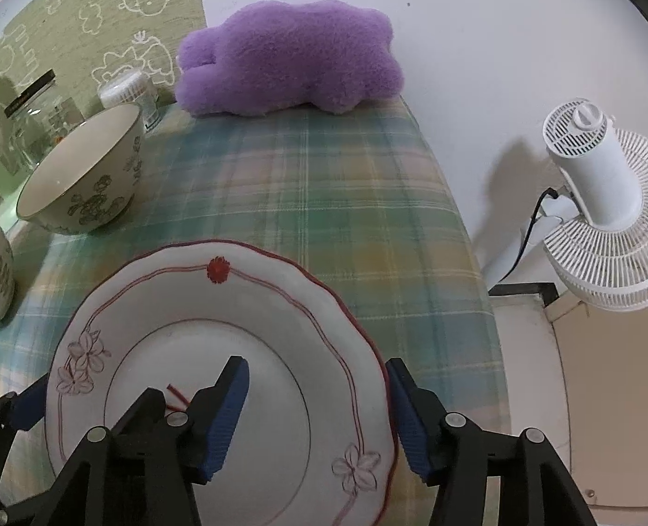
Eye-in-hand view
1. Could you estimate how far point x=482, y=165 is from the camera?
About 42.7 cm.
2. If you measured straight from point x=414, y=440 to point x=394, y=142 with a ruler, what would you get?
About 22.0 cm.
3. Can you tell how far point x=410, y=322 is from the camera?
About 14.3 cm.
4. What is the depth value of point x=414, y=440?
About 7.4 cm.
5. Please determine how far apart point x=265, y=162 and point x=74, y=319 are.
About 17.1 cm.
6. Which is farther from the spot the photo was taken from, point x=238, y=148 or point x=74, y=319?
Point x=238, y=148.
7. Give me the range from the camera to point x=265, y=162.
About 21.0 cm.
